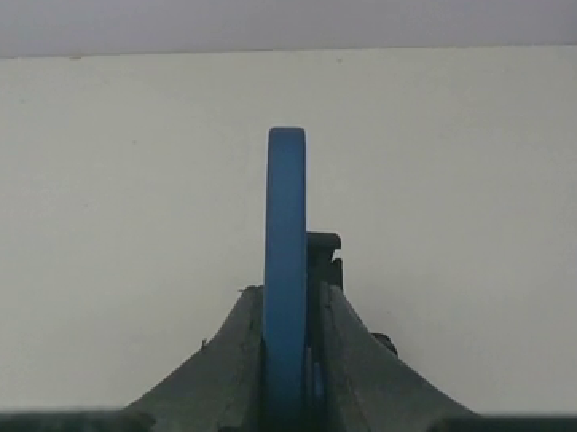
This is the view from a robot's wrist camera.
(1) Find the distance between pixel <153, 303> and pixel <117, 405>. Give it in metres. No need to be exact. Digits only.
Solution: 0.07
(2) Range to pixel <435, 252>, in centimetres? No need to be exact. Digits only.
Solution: 42
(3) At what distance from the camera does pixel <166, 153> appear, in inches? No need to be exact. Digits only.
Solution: 18
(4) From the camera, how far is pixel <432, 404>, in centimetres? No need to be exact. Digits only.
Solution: 8
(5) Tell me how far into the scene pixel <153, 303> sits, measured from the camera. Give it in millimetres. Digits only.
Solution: 424
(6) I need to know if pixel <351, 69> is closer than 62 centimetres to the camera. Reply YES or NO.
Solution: YES
